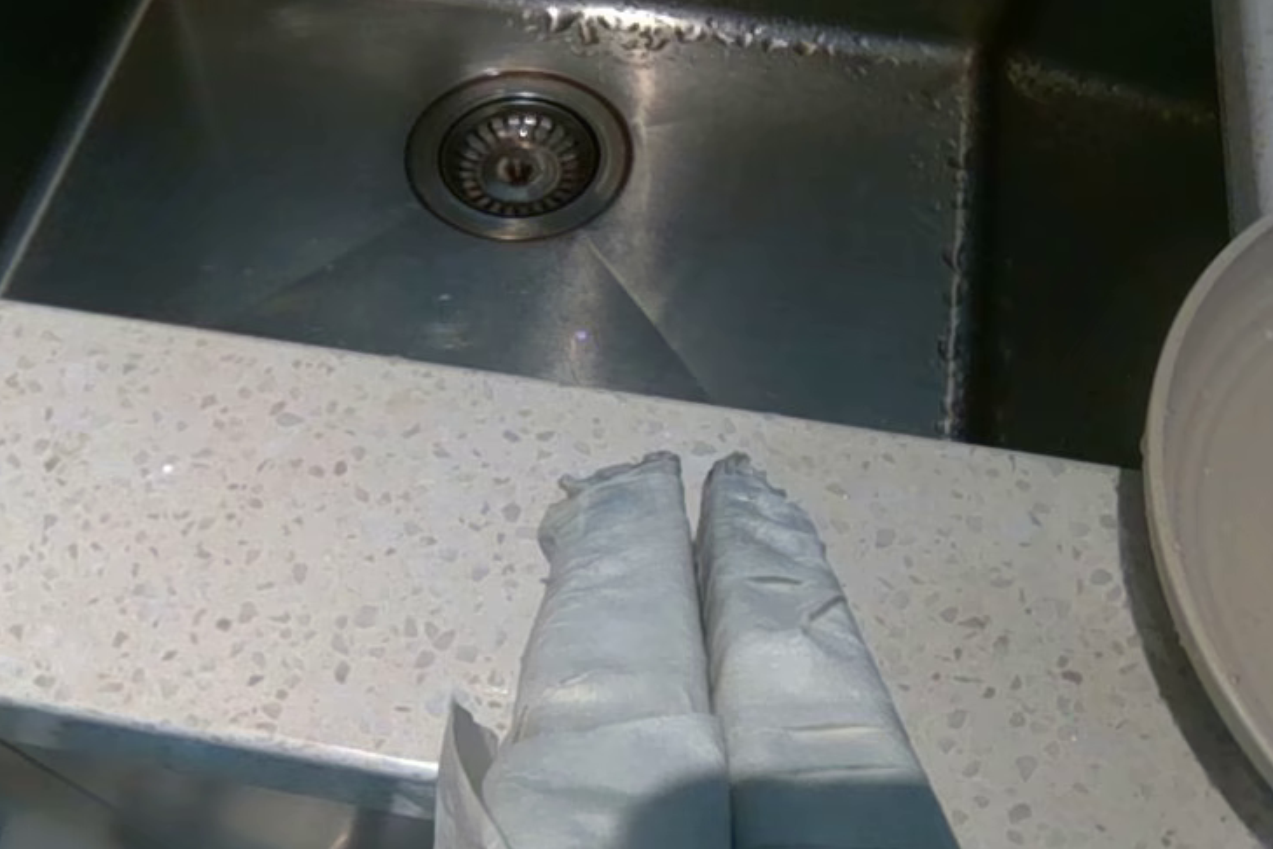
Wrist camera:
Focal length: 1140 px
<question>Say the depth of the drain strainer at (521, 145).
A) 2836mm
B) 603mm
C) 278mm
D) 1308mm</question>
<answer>B</answer>
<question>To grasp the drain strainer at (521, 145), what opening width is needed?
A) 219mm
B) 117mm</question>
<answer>B</answer>
